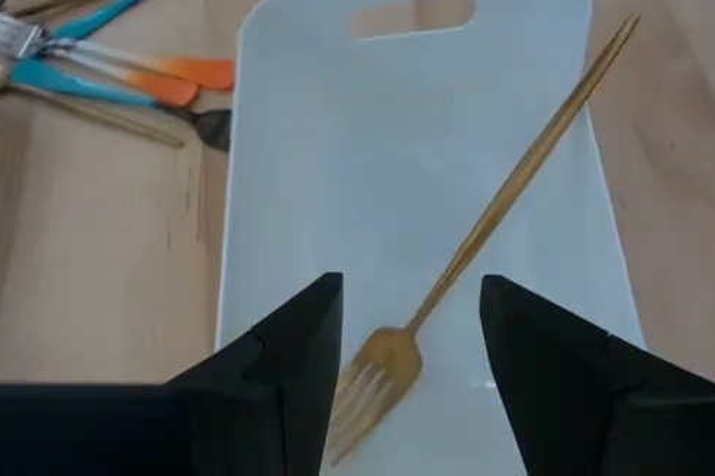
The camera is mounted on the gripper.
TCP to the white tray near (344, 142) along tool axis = 16.4 centimeters
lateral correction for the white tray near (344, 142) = left
